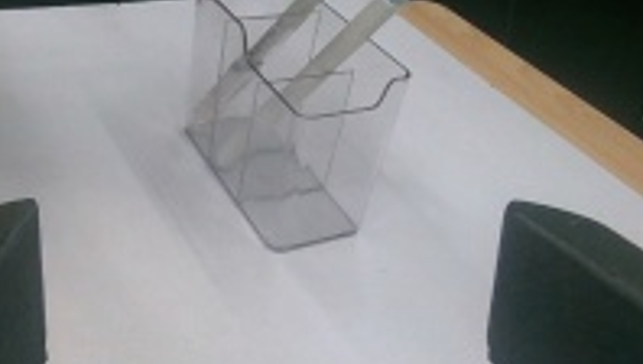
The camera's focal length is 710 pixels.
### Pixel (612, 264) is how far from the camera? Answer in cm.
8.8 centimetres

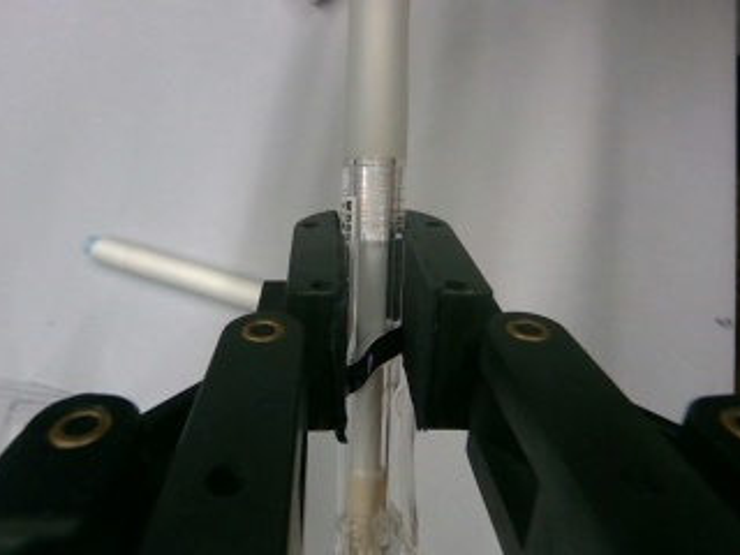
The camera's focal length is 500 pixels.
### Pixel (297, 202) is how far from the camera? Answer in cm.
23.4 centimetres

